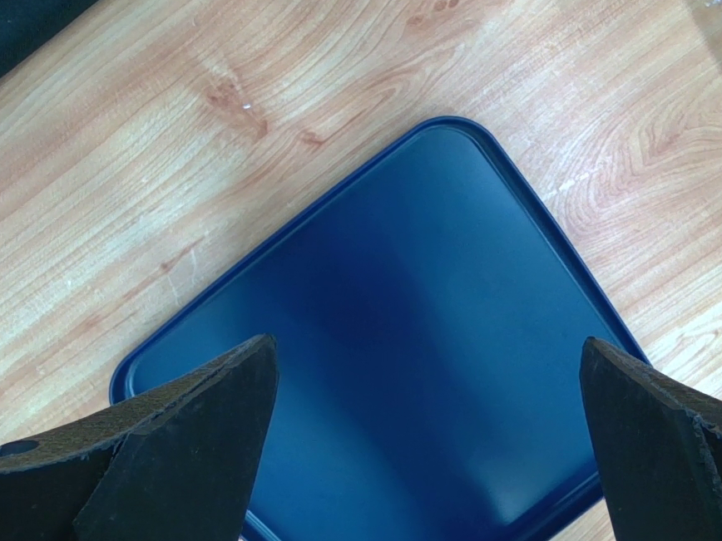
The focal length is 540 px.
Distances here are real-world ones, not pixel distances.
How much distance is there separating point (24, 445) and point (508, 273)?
0.603 feet

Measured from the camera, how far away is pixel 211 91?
0.695ft

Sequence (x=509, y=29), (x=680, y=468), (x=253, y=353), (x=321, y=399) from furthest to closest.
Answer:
(x=321, y=399)
(x=509, y=29)
(x=253, y=353)
(x=680, y=468)

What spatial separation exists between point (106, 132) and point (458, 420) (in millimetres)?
184

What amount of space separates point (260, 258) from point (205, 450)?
0.409ft

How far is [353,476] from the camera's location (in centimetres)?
24.4

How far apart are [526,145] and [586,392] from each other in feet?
0.388

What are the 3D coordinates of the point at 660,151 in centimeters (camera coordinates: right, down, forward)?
(12.8, -5.1, 21.9)

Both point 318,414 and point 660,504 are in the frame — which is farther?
point 318,414

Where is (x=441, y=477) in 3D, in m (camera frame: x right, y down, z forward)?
(0.037, 0.096, 0.245)

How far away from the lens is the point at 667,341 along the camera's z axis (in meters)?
0.235

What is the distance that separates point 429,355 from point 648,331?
0.103 metres

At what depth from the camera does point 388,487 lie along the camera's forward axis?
24.5 cm

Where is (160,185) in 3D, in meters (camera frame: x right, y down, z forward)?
(-0.075, -0.032, 0.218)

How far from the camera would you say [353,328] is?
9.07 inches

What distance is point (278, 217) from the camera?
0.221 metres

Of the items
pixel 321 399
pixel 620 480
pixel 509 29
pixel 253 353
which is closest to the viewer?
pixel 620 480

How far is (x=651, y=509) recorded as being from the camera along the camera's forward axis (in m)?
0.093

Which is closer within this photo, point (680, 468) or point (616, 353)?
point (680, 468)

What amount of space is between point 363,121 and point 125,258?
0.351ft

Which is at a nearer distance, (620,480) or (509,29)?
(620,480)

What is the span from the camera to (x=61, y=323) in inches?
8.94

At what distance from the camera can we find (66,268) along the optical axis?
22.3cm
